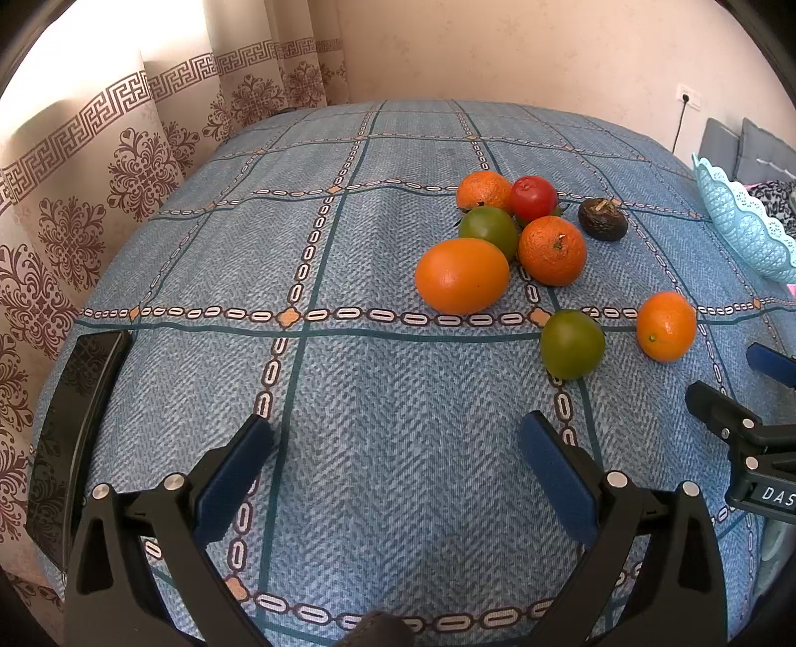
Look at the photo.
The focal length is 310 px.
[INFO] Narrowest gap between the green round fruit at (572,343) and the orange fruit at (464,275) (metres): 0.026
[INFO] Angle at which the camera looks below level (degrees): 53
